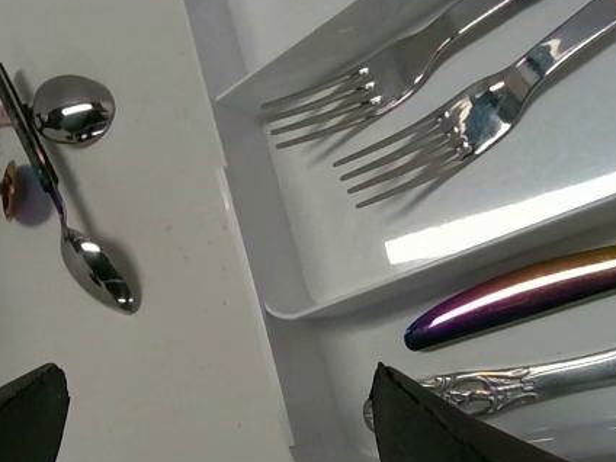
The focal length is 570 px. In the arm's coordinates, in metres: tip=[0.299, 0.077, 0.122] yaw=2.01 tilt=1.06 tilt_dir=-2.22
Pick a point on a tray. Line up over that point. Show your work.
Tray: pixel (602, 163)
Where the gripper would land: (397, 355)
Offset right in the picture ≈ 0.072 m
Offset up in the picture ≈ 0.067 m
Picture right, in the arm's axes = (cos(yaw), sin(yaw)) = (cos(2.01), sin(2.01)) = (-0.425, 0.905)
Picture up, in the arm's axes = (-sin(yaw), cos(yaw)) = (-0.905, -0.425)
Move = offset right × picture right + offset up × picture up = 0.072 × (-0.425, 0.905) + 0.067 × (-0.905, -0.425) = (-0.091, 0.037) m
New position = tip + move = (0.299, 0.077) + (-0.091, 0.037) = (0.208, 0.114) m
Length of the move = √((-0.091)² + 0.037²) = 0.098 m
Lined up already (within 0.02 m)? 0.098 ≥ 0.02, so no
